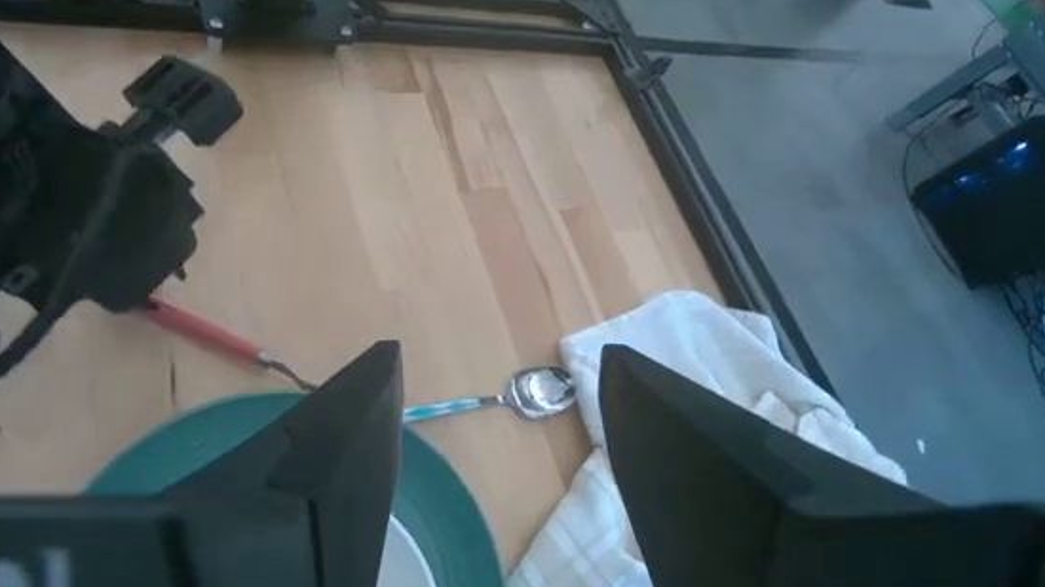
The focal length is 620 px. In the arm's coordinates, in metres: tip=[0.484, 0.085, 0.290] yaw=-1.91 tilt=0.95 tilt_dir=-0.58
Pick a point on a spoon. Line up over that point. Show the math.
Spoon: at (536, 388)
Spot straight below the gripper: (299, 569)
Gap right in the image ≈ 0.150 m
Gap up in the image ≈ 0.124 m
Image right, in the arm's axes = (cos(yaw), sin(yaw)) = (cos(-1.91), sin(-1.91)) = (-0.333, -0.943)
Image up, in the arm's axes = (-sin(yaw), cos(yaw)) = (0.943, -0.333)
Move = gap right · image right + gap up · image up = 0.150 · (-0.333, -0.943) + 0.124 · (0.943, -0.333) = (0.067, -0.183) m
Goal = tip + move = (0.484, 0.085) + (0.067, -0.183) = (0.551, -0.098) m
Distance to move = √(0.067² + (-0.183)²) = 0.195 m
Lined up before moving (within 0.02 m)? 0.195 ≥ 0.02, so no
